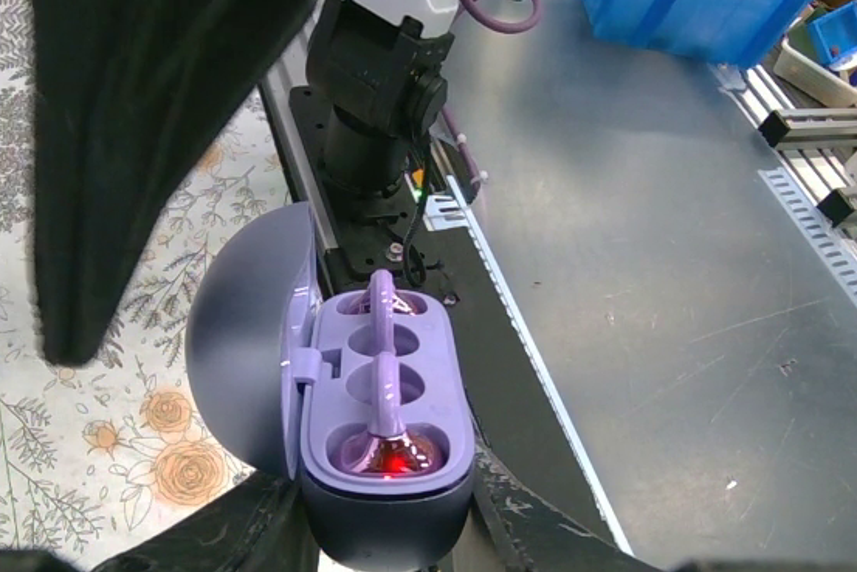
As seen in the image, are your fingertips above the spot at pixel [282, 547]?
Yes
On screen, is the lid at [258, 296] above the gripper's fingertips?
Yes
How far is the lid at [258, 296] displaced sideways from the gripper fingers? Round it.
Left by 2 cm
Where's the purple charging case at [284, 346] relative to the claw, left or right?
Left
